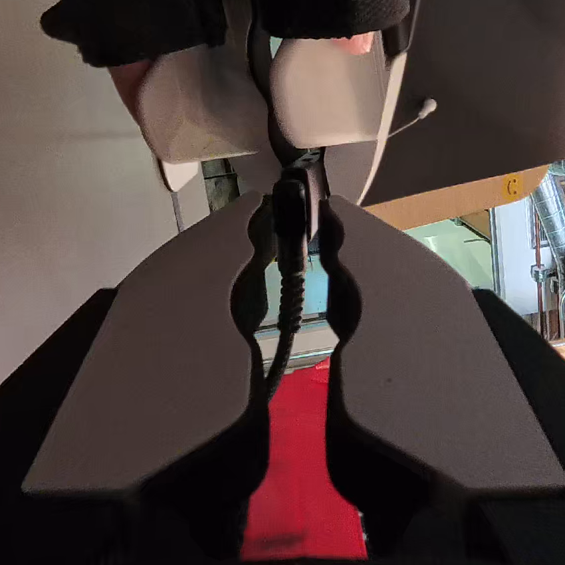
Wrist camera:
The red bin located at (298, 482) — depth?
about 10.8 inches

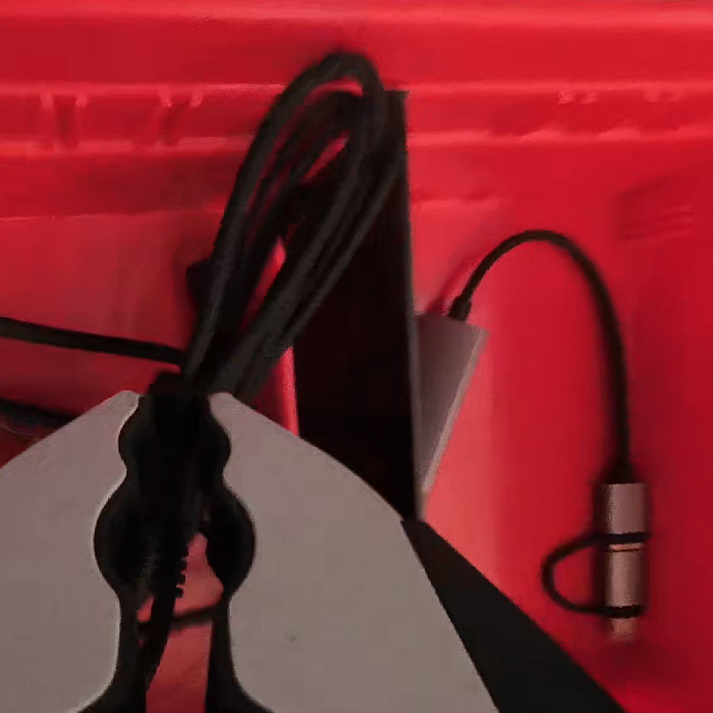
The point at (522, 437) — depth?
about 10.7 inches

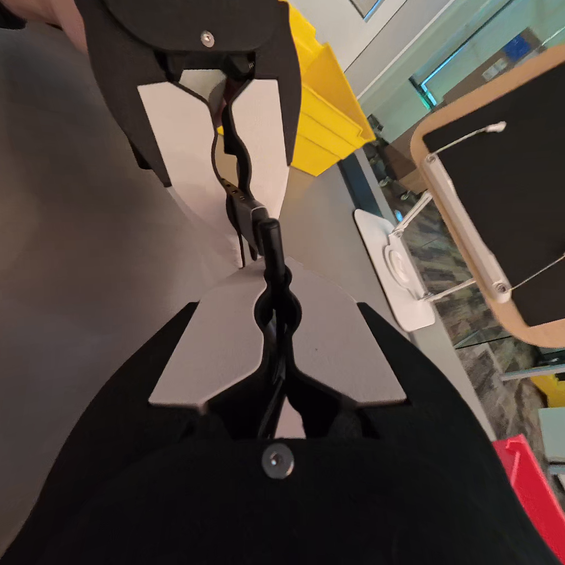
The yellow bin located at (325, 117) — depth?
about 12.2 inches

